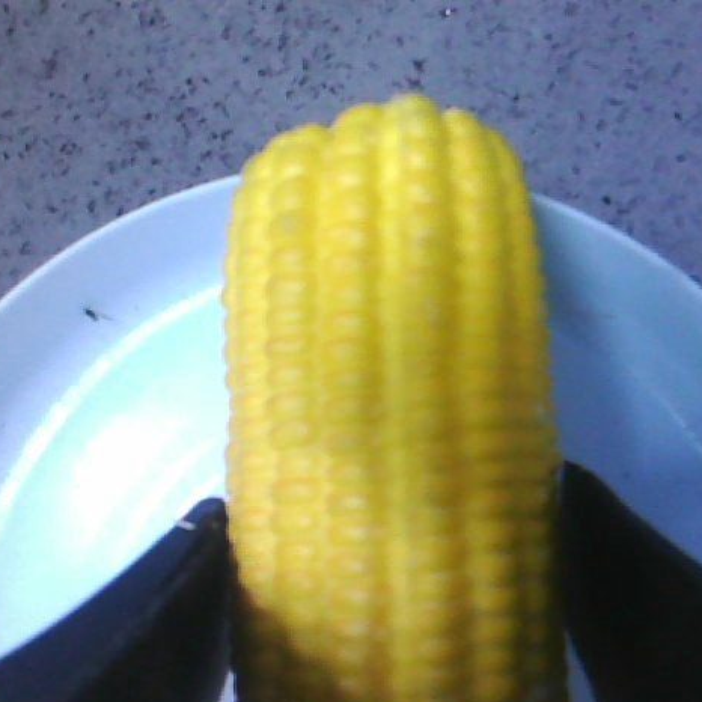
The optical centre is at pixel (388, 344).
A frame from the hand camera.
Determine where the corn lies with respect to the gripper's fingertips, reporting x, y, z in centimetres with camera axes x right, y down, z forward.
(-0.2, -1.7, -1.8)
